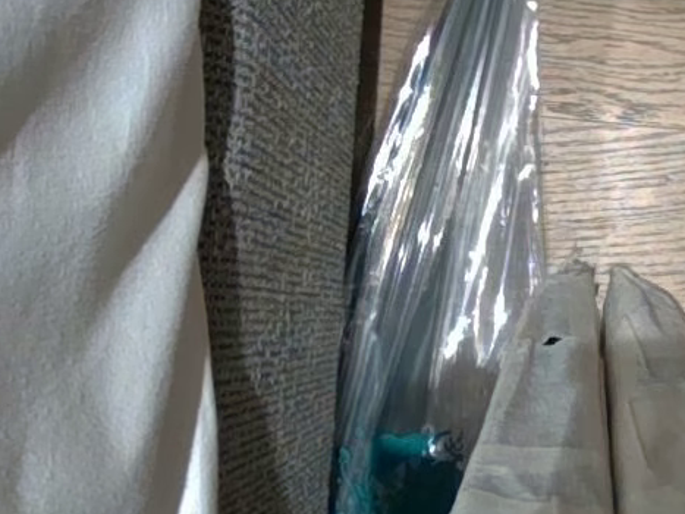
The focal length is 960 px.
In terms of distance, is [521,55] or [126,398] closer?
[126,398]

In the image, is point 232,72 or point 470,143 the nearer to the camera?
point 232,72

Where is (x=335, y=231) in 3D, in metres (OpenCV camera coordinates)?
(-0.002, -0.011, 0.473)

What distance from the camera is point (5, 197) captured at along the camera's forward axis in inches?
7.81

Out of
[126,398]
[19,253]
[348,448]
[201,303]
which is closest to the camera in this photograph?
[19,253]

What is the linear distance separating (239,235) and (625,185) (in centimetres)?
34.9

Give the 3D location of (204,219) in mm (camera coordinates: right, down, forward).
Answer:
(-40, -11, 305)

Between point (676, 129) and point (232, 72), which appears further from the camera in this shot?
point (676, 129)

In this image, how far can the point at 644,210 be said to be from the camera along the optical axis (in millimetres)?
593

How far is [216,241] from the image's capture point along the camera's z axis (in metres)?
0.308

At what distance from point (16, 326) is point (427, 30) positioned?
18.10 inches

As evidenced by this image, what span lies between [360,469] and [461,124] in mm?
216

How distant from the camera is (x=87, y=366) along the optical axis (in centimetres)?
22.3

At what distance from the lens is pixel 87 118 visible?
22.5cm

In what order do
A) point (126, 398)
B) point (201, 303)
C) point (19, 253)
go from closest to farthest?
point (19, 253)
point (126, 398)
point (201, 303)

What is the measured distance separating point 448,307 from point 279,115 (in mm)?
234

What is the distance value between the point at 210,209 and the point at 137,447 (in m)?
0.094

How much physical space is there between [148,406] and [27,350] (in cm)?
4.6

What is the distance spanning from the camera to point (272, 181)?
0.356m

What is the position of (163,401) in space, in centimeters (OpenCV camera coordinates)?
(-4.5, 3.8, 25.3)

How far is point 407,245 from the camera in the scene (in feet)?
1.890

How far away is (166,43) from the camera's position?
25.5cm

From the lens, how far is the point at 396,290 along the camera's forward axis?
0.571m
